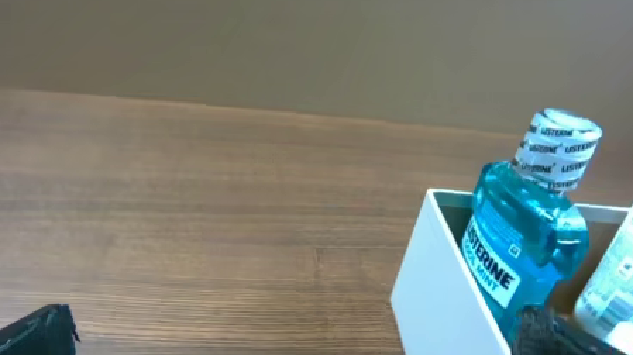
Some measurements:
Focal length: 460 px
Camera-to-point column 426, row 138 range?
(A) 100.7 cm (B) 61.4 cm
(B) 61.4 cm
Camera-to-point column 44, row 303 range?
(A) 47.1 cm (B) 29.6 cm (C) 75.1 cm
(B) 29.6 cm
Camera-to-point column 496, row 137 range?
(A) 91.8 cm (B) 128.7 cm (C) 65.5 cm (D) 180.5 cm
(C) 65.5 cm
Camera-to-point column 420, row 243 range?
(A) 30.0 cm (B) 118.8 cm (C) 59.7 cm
(A) 30.0 cm
